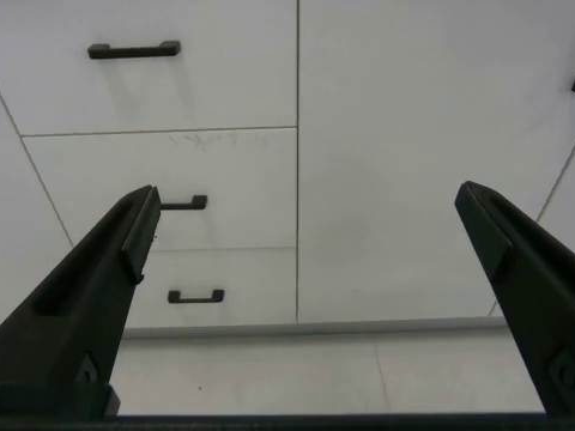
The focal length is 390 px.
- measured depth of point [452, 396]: 78.1cm.
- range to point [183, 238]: 63.6cm.
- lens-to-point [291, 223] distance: 61.6cm.
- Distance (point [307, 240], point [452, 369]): 46.2cm.
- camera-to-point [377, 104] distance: 50.3cm.
